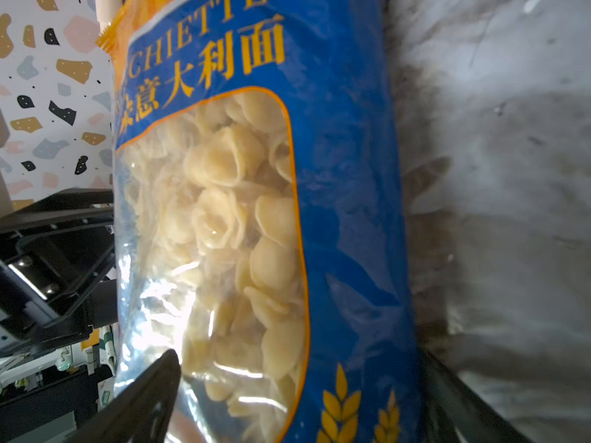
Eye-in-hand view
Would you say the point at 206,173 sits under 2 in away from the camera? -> no
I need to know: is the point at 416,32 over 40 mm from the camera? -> yes
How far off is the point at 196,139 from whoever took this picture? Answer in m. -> 0.094 m
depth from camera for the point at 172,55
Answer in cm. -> 10.2 cm
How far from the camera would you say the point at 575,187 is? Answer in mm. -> 64 mm
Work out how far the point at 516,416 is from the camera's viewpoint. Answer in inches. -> 3.0 in
